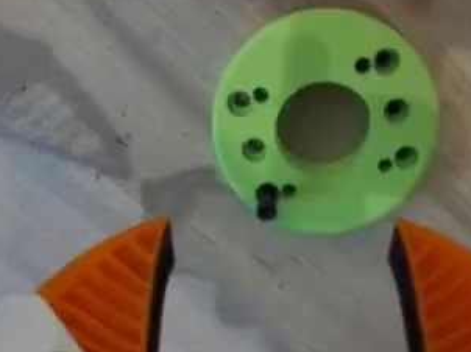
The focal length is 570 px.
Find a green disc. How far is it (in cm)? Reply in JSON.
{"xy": [336, 47], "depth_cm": 21.1}
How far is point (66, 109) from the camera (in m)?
0.242
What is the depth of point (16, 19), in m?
0.229
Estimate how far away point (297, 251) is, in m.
0.265
